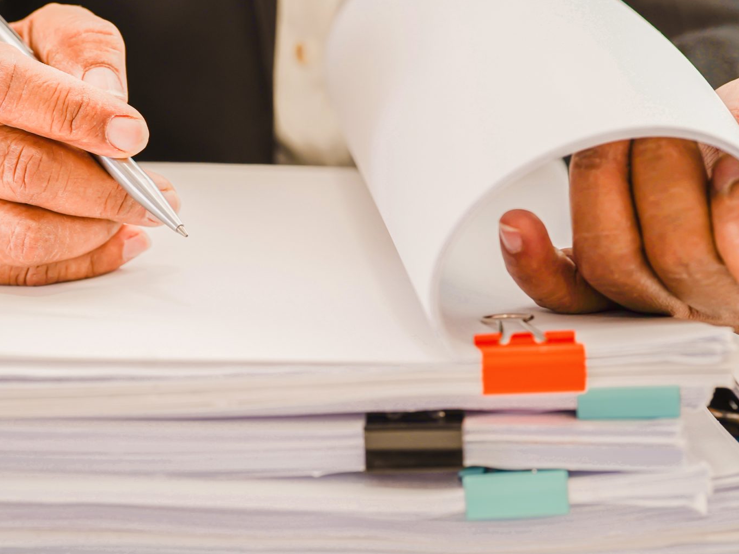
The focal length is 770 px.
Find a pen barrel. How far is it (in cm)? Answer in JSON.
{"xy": [140, 188], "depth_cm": 22.5}
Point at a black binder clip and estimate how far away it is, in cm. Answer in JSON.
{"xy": [415, 440], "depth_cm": 17.3}
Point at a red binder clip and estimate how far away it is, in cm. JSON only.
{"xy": [530, 359], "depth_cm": 16.7}
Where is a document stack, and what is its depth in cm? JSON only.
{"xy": [300, 421], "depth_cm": 17.9}
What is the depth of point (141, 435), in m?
0.181
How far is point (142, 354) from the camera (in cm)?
17.4
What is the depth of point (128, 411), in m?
0.177
